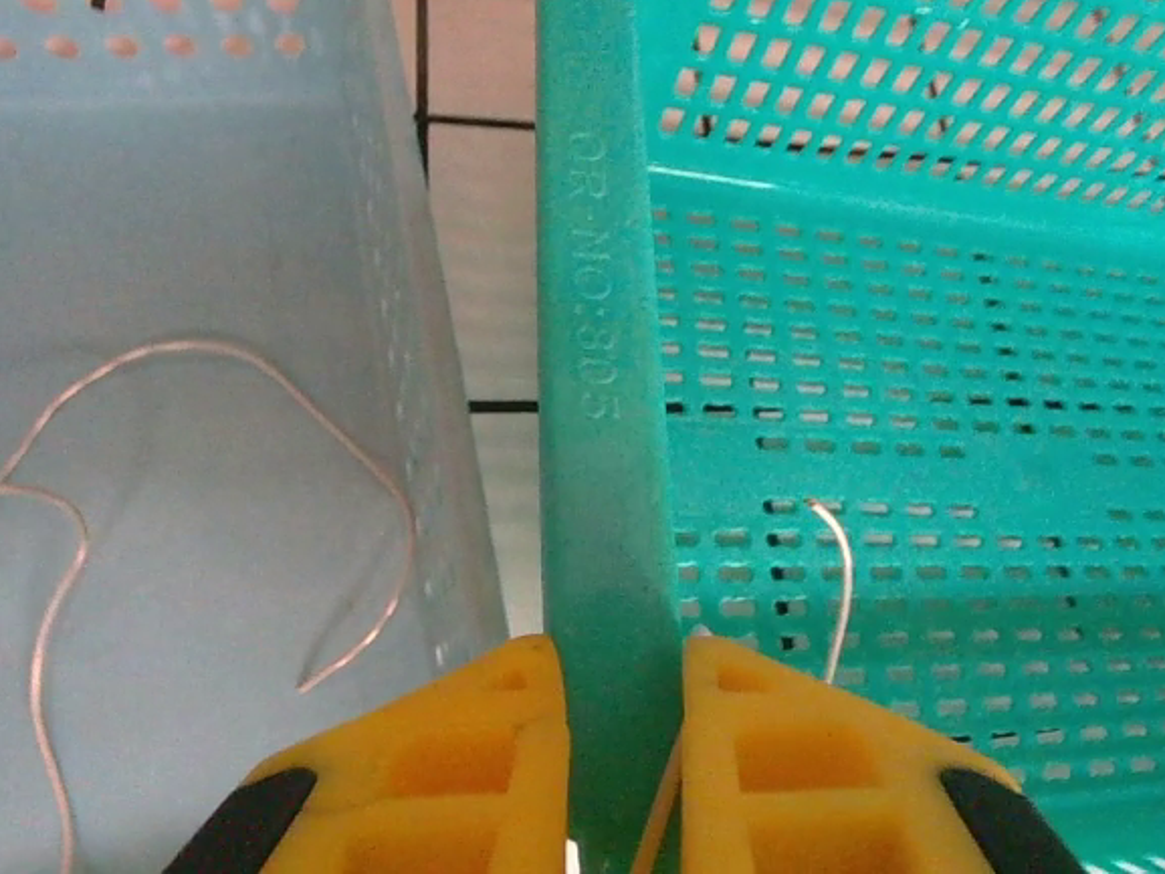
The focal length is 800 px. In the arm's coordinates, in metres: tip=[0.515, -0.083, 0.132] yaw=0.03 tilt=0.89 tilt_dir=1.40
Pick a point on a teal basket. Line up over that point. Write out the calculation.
Teal basket: at (602, 309)
Spot straight below the gripper: (494, 712)
Offset right in the image: about -0.002 m
Offset up in the image: about 0.048 m
Image right, in the arm's axes = (cos(yaw), sin(yaw)) = (cos(0.03), sin(0.03)) = (1.000, 0.030)
Image up, in the arm's axes = (-sin(yaw), cos(yaw)) = (-0.030, 1.000)
Move = offset right * image right + offset up * image up = -0.002 * (1.000, 0.030) + 0.048 * (-0.030, 1.000) = (-0.003, 0.048) m
Target = tip + move = (0.515, -0.083) + (-0.003, 0.048) = (0.512, -0.035) m
Length of the move = sqrt((-0.003)^2 + 0.048^2) = 0.048 m
Already lined up (within 0.02 m)? 0.048 >= 0.02, so no
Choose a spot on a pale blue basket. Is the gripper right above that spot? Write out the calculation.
Pale blue basket: at (198, 148)
Spot straight below the gripper: (494, 712)
Offset right in the image: about -0.096 m
Offset up in the image: about 0.152 m
Image right, in the arm's axes = (cos(yaw), sin(yaw)) = (cos(0.03), sin(0.03)) = (1.000, 0.030)
Image up, in the arm's axes = (-sin(yaw), cos(yaw)) = (-0.030, 1.000)
Move = offset right * image right + offset up * image up = -0.096 * (1.000, 0.030) + 0.152 * (-0.030, 1.000) = (-0.101, 0.149) m
Target = tip + move = (0.515, -0.083) + (-0.101, 0.149) = (0.414, 0.066) m
Length of the move = sqrt((-0.101)^2 + 0.149^2) = 0.180 m
Lined up (within 0.02 m)? 0.180 >= 0.02, so no
